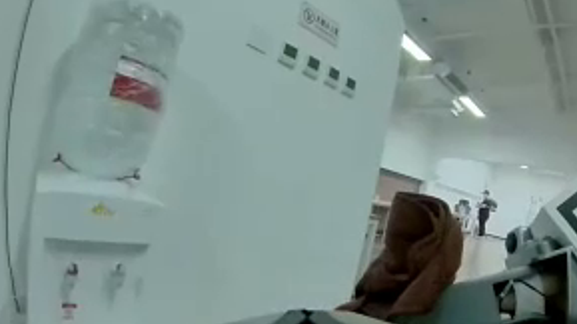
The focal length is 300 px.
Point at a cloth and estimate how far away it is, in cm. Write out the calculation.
Location: (420, 259)
Edge pixels: (382, 250), (450, 284)
Apparent size = √((450 − 382)² + (284 − 250)²) = 76 px
True size ≈ 5.2 cm
Depth = focal length × true size ÷ apparent size = 300 × 5.2 ÷ 76 = 20.5 cm
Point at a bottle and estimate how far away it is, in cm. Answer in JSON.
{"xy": [114, 77], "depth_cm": 59.7}
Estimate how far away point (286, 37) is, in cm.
117.4
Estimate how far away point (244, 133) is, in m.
1.114
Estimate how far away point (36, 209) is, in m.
0.484
